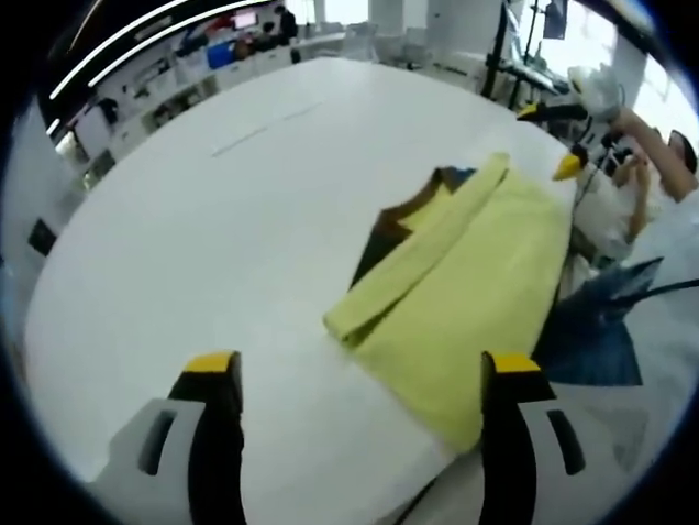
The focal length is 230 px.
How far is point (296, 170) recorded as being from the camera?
0.316 m

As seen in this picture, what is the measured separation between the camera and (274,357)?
0.615ft

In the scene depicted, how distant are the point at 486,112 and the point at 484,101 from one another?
10.9cm

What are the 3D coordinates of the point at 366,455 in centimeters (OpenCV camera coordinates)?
(1.2, 15.5, 14.0)

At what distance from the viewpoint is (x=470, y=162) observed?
31.4cm

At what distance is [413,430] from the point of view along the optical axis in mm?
148

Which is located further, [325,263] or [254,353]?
[325,263]

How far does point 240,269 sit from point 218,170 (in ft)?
0.750

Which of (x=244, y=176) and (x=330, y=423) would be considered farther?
(x=244, y=176)

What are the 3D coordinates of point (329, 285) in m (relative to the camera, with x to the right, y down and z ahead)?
(-0.019, 0.022, 0.221)

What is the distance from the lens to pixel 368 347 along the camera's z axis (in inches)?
7.25

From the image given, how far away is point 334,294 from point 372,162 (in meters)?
0.206

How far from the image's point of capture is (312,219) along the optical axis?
0.265m

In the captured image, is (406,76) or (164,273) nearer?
(164,273)

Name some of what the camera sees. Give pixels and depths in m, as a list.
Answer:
- garment (459,284): 0.205 m
- bench (218,218): 0.278 m

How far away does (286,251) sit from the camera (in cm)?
24.4

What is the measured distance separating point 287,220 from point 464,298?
210 mm

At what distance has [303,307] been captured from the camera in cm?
21.1
